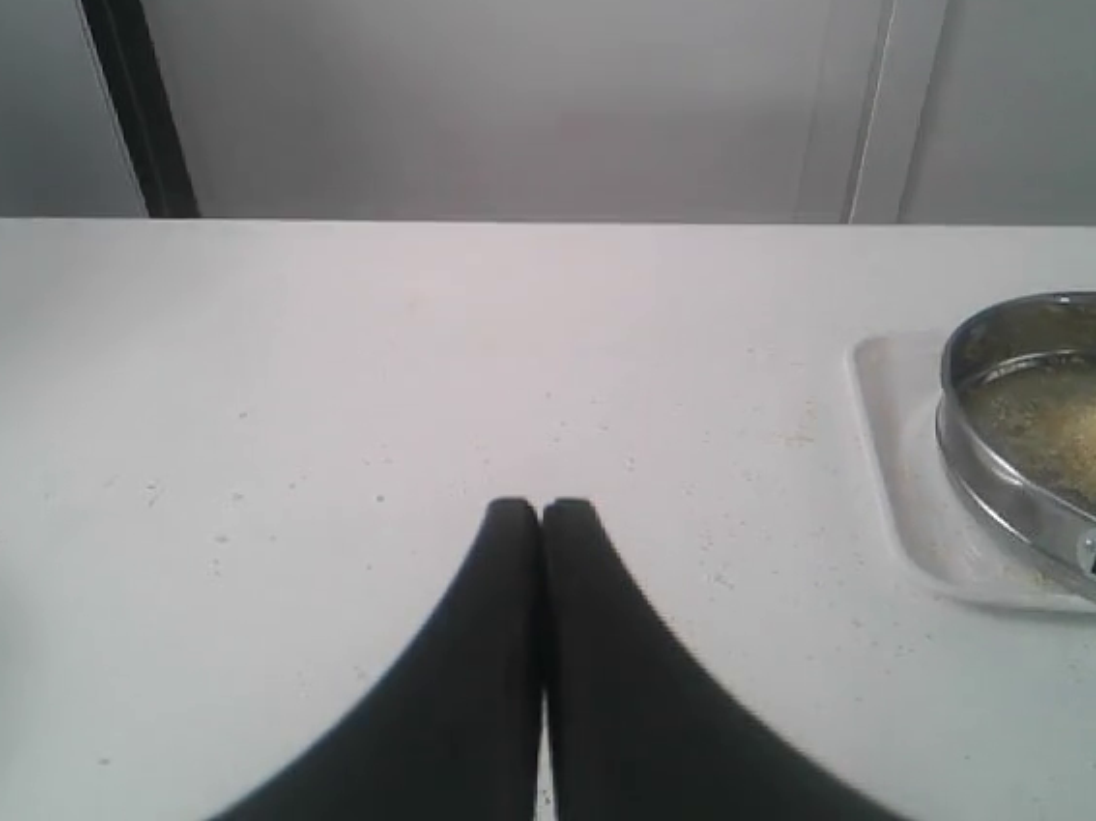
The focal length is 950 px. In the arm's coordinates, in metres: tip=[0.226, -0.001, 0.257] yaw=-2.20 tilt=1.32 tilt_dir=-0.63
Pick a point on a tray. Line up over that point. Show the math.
Tray: at (899, 476)
Going straight down, the gripper lands: below the image
Error right in the image ~ 0.197 m
Error up in the image ~ 0.278 m
Image right, in the arm's axes = (cos(yaw), sin(yaw)) = (cos(-2.20), sin(-2.20)) = (-0.589, -0.808)
Image up, in the arm's axes = (-sin(yaw), cos(yaw)) = (0.808, -0.589)
Move = error right * image right + error up * image up = 0.197 * (-0.589, -0.808) + 0.278 * (0.808, -0.589) = (0.109, -0.323) m
New position = tip + move = (0.226, -0.001) + (0.109, -0.323) = (0.335, -0.324) m
Length of the move = sqrt(0.109**2 + (-0.323)**2) = 0.341 m
Lined up to begin with (within 0.02 m)? 0.341 >= 0.02, so no
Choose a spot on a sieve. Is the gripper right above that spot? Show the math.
Sieve: at (1048, 456)
Going straight down, the gripper lands: below the image
Error right in the image ~ 0.263 m
Error up in the image ~ 0.272 m
Image right, in the arm's axes = (cos(yaw), sin(yaw)) = (cos(-2.20), sin(-2.20)) = (-0.589, -0.808)
Image up, in the arm's axes = (-sin(yaw), cos(yaw)) = (0.808, -0.589)
Move = error right * image right + error up * image up = 0.263 * (-0.589, -0.808) + 0.272 * (0.808, -0.589) = (0.065, -0.373) m
New position = tip + move = (0.226, -0.001) + (0.065, -0.373) = (0.291, -0.374) m
Length of the move = sqrt(0.065**2 + (-0.373)**2) = 0.379 m
Lined up (within 0.02 m)? 0.379 >= 0.02, so no
